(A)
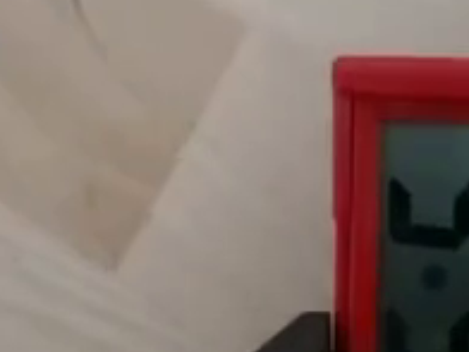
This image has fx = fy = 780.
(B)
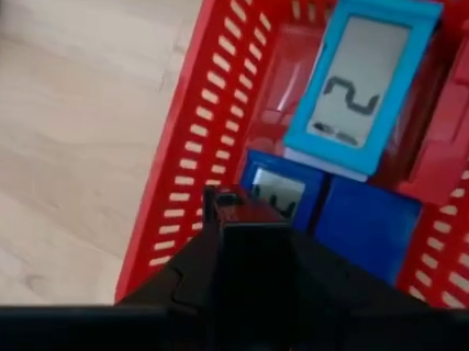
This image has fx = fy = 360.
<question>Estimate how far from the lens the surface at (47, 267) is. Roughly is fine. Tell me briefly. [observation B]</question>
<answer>Maybe 22cm.</answer>
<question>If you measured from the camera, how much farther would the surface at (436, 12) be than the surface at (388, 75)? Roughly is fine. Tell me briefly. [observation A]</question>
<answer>3cm more distance.</answer>
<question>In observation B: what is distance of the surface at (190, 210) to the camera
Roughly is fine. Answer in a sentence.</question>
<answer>That's 16cm.</answer>
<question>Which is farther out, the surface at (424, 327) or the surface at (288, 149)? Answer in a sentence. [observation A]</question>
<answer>The surface at (288, 149) is further.</answer>
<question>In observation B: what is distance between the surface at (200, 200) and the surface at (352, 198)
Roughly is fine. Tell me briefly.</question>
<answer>approx 7cm</answer>
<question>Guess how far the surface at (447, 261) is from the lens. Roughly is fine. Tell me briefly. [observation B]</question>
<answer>Close to 13cm.</answer>
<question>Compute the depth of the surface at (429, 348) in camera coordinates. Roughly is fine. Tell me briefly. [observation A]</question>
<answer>About 9cm from the camera.</answer>
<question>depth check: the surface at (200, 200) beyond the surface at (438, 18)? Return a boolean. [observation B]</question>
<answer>true</answer>
